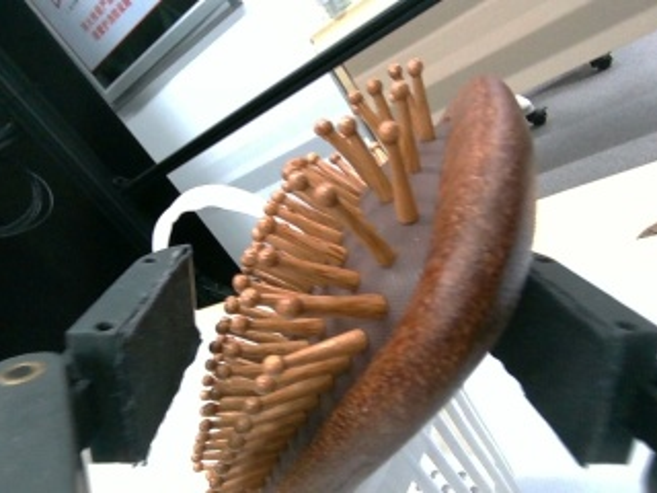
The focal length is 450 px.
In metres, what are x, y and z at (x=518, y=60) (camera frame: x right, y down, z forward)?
(0.476, -0.469, 1.151)

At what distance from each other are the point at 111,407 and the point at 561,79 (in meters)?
2.123

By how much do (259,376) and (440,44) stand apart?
49.45 inches

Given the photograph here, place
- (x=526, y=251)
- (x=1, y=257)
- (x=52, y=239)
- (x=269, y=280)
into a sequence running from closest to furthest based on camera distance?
(x=526, y=251) → (x=269, y=280) → (x=1, y=257) → (x=52, y=239)

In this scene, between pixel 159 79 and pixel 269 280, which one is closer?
pixel 269 280

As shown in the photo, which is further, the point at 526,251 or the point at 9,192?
the point at 9,192

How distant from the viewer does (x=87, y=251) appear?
1360 millimetres

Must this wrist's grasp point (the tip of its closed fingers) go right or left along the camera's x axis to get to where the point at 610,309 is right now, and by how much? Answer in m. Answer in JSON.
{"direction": "right", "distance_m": 0.042}

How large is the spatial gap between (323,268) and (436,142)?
0.084 feet

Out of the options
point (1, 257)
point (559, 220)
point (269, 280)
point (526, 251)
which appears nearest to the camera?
point (526, 251)

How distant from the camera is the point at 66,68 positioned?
1.204 metres

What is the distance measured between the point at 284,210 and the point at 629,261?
0.224m

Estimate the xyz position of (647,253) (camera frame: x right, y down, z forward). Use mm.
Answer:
(157, 4, 229)

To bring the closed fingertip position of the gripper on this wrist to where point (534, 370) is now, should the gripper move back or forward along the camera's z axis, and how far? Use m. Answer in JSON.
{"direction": "back", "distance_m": 0.030}

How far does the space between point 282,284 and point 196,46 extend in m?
1.403

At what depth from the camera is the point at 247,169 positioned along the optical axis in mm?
1518

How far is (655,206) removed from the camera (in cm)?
27.8

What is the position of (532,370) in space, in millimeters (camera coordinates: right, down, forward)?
(37, 23, 83)

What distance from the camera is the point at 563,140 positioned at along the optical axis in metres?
1.507

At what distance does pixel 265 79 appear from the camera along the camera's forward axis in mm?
1287

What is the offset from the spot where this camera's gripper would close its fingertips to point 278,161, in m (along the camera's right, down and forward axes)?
(-0.170, -0.289, 1.358)

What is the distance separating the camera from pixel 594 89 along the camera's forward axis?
64.50 inches

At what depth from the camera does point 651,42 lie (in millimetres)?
1659

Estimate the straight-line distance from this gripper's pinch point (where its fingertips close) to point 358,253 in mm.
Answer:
49

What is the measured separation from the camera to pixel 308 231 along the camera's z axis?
0.070 metres

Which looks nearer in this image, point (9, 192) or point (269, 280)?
point (269, 280)

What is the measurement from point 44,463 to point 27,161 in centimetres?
152.4
